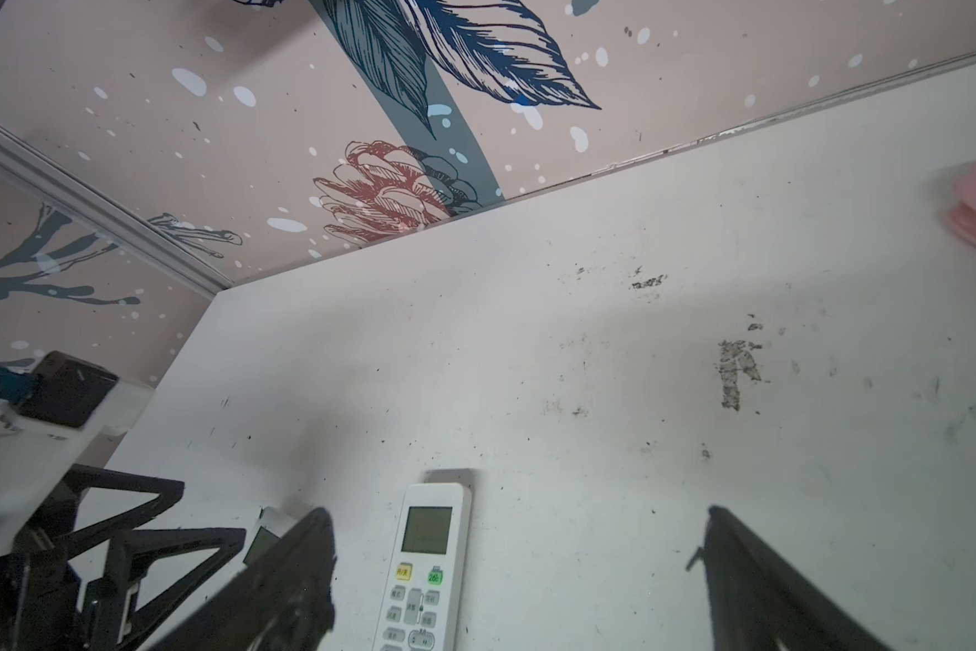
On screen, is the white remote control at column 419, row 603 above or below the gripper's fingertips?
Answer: below
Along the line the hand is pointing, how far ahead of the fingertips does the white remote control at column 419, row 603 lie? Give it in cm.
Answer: 7.1
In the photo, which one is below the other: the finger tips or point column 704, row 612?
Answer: point column 704, row 612
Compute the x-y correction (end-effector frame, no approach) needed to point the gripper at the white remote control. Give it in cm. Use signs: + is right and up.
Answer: [-6.1, -17.1]
